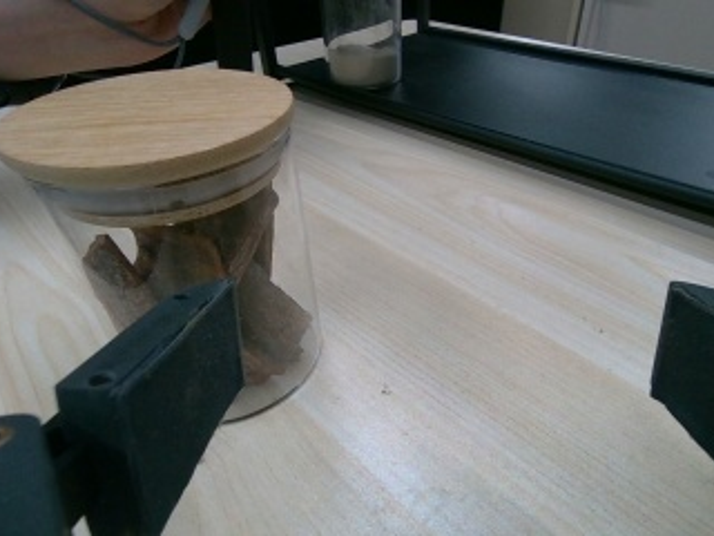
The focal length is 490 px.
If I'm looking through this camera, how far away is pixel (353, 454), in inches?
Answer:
Roughly 5.6 inches.
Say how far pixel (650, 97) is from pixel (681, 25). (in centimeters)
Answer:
Roughly 137.1 centimeters in a straight line.
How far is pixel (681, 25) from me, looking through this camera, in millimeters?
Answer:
Maybe 1330 millimeters.
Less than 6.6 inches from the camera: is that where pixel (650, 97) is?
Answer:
no
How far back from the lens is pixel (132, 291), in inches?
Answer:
Estimated at 4.7 inches.
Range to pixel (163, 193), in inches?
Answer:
Maybe 4.1 inches.
